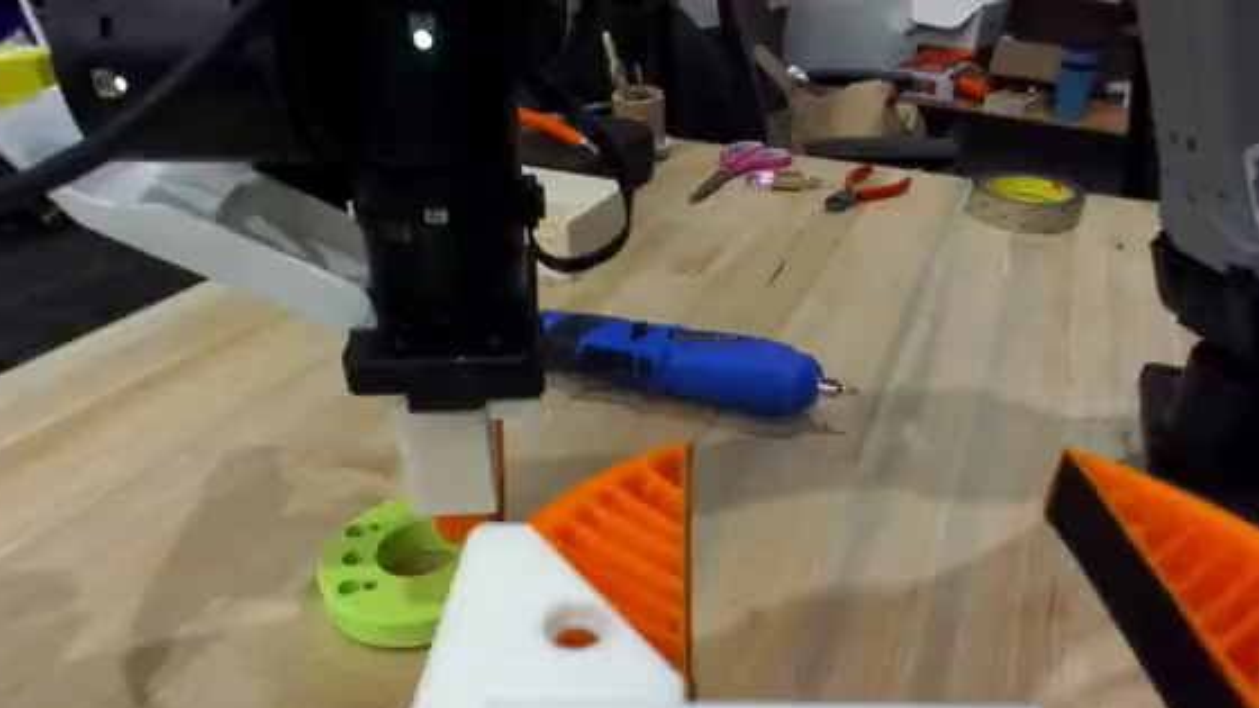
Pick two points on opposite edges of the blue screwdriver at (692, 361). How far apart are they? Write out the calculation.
Physical size ≈ 4.3 cm
Opposite edges: (686, 399), (697, 331)
Apparent size = √((697 - 686)² + (399 - 331)²) = 69 px
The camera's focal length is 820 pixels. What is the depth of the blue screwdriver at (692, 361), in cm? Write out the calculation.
Depth = focal length · physical size / apparent size = 820 · 4.3 / 69 = 51.1 cm
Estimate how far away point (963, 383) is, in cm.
54.6
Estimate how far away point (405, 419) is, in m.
0.294
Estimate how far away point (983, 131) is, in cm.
212.2
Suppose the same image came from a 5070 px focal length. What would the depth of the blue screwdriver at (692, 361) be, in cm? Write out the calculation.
Depth = focal length · physical size / apparent size = 5070 · 4.3 / 69 = 316.0 cm
